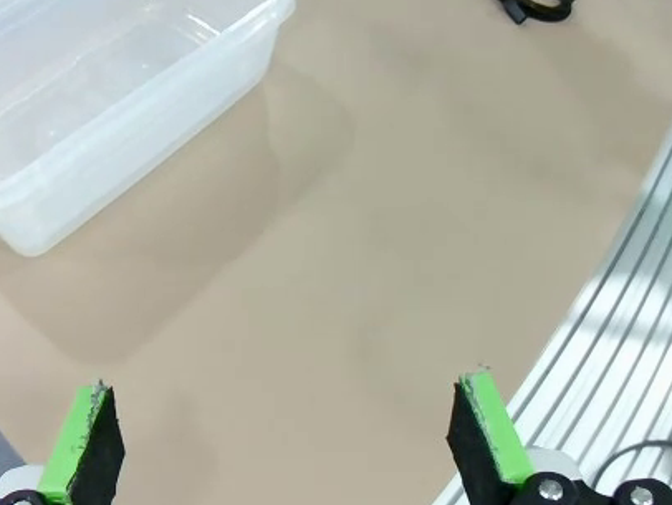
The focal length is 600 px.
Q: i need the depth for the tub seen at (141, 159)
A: Approximately 46.1 centimeters.
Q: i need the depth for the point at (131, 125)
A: Approximately 39.5 centimeters.
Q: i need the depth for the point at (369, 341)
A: Approximately 45.3 centimeters.
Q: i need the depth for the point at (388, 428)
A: Approximately 42.3 centimeters.
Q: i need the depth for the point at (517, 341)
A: Approximately 47.3 centimeters.
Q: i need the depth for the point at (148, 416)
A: Approximately 39.7 centimeters.
